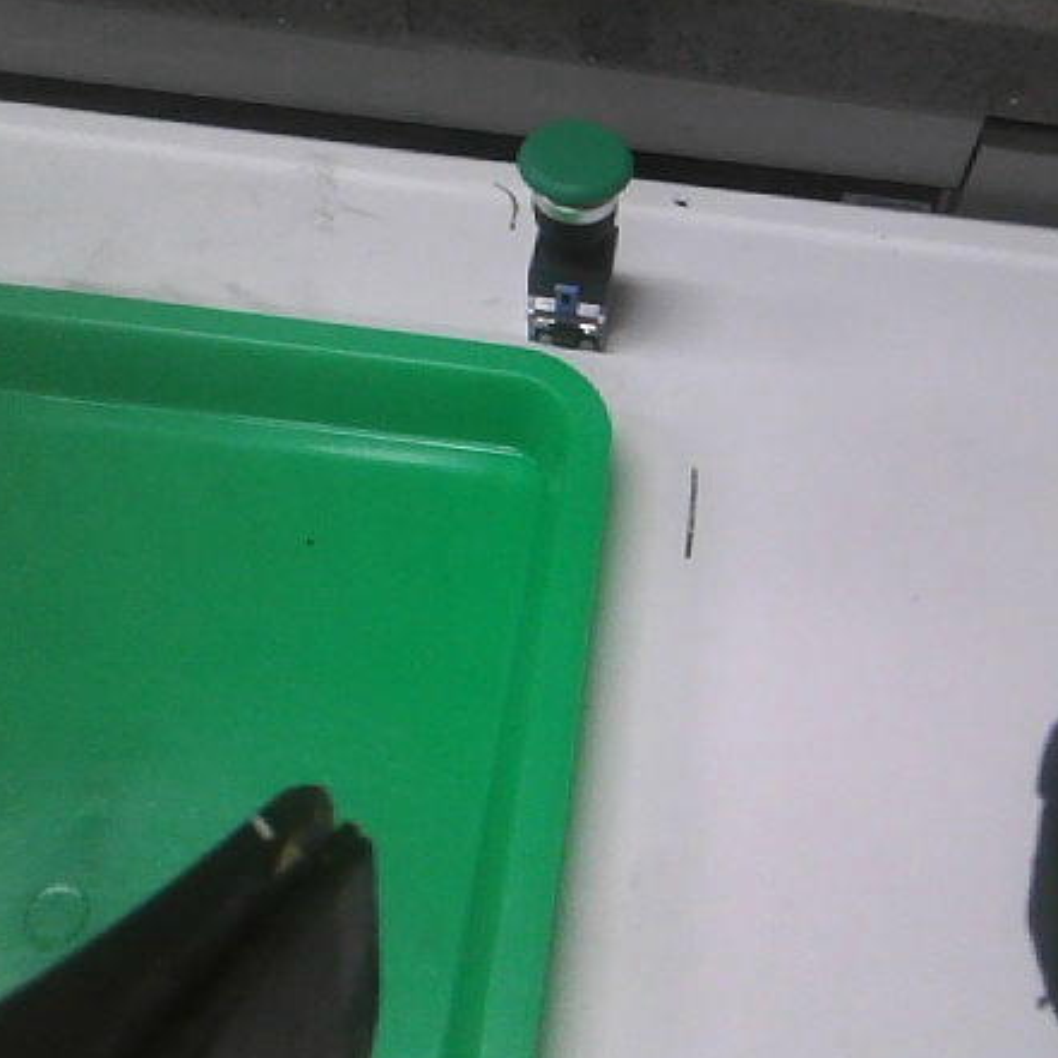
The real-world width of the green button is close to 3.7 centimetres.
